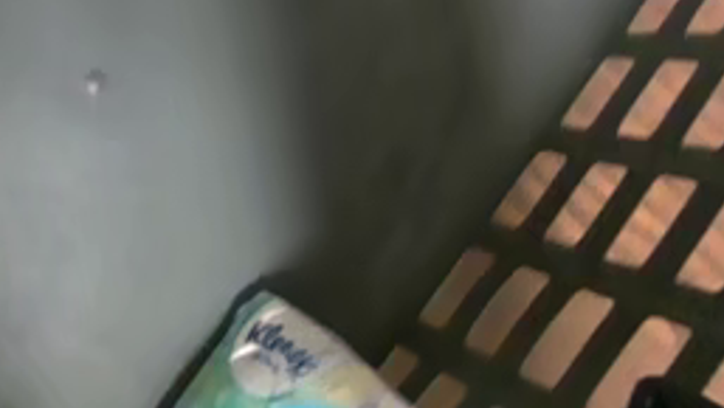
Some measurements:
- If I'm looking through this camera, how far away is the surface at x=626, y=9?
A: 78.1 cm
B: 19.0 cm
C: 48.7 cm
D: 30.4 cm
- D
- Using depth, how far is the surface at x=626, y=9 from the surface at x=542, y=105?
A: 1.0 cm
B: 2.0 cm
C: 4.0 cm
D: 0.5 cm
- C
- what depth is the surface at x=500, y=294 at
A: 26.4 cm
B: 53.7 cm
C: 222.4 cm
D: 109.3 cm
- A
- How far is the surface at x=122, y=32 from me, looking through this camera?
A: 8.0 cm
B: 25.4 cm
C: 14.2 cm
D: 4.5 cm
- B
- How far from the camera would you say the surface at x=212, y=237 is?
A: 53.6 cm
B: 105.7 cm
C: 27.1 cm
D: 208.4 cm
- C
- Looking at this photo, what's the depth of the surface at x=339, y=77?
A: 16.0 cm
B: 28.1 cm
- B
